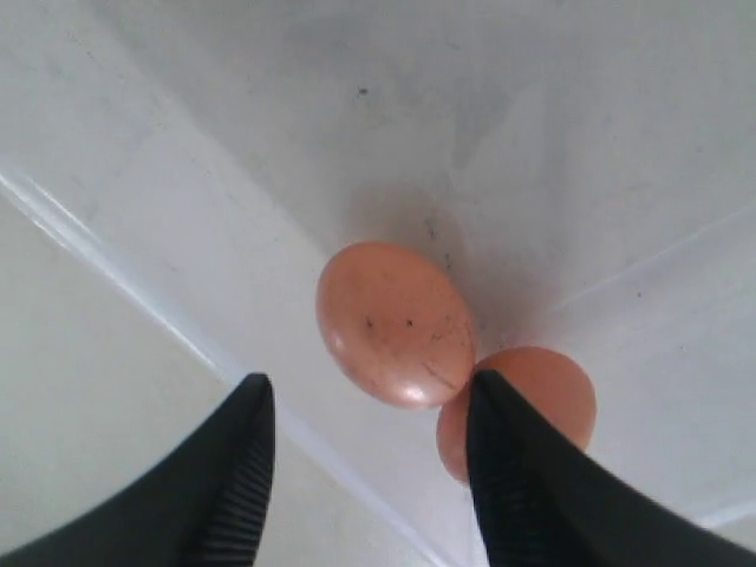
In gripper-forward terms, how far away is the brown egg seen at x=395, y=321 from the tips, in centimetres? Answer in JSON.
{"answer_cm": 3.8}
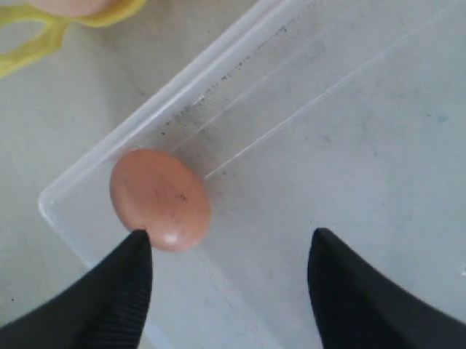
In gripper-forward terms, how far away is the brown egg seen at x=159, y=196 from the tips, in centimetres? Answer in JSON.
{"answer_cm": 4.9}
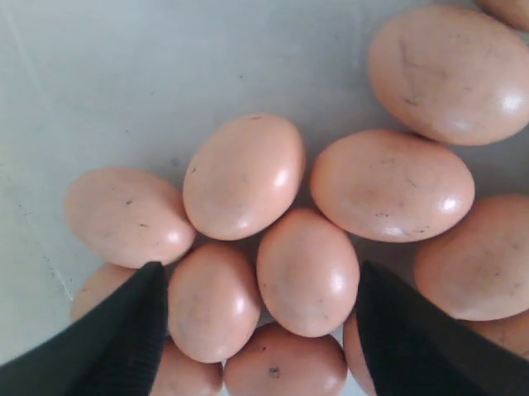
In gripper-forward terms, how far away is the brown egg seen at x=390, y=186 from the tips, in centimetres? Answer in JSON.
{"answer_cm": 2.6}
